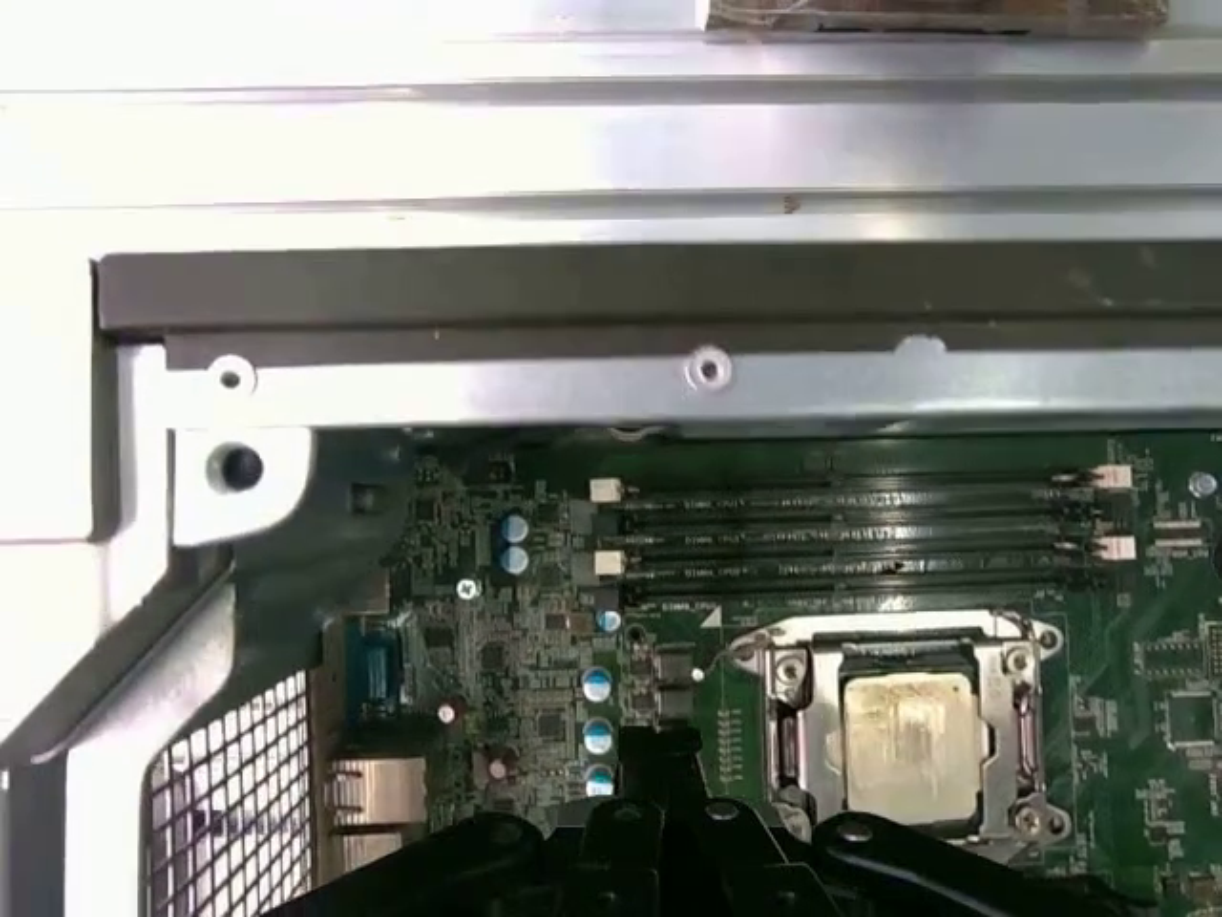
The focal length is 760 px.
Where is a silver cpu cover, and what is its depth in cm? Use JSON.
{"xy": [902, 715], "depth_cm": 22.0}
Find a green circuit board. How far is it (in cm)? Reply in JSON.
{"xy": [728, 535], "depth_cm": 22.7}
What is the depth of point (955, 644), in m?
0.23
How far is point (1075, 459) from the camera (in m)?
0.23
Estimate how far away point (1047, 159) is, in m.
0.26
